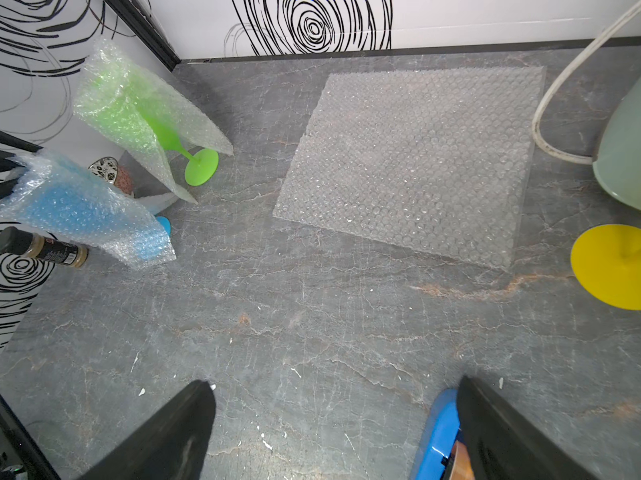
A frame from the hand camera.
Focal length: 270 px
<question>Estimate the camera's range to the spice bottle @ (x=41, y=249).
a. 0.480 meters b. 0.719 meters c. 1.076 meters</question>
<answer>a. 0.480 meters</answer>
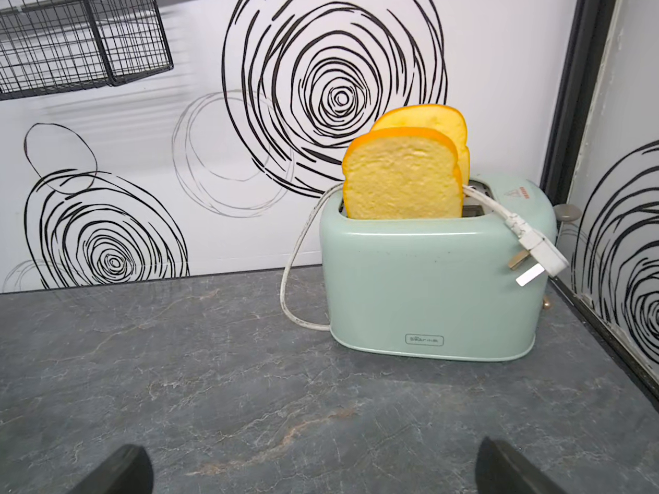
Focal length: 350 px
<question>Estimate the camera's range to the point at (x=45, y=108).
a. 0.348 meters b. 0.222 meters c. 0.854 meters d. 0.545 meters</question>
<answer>d. 0.545 meters</answer>
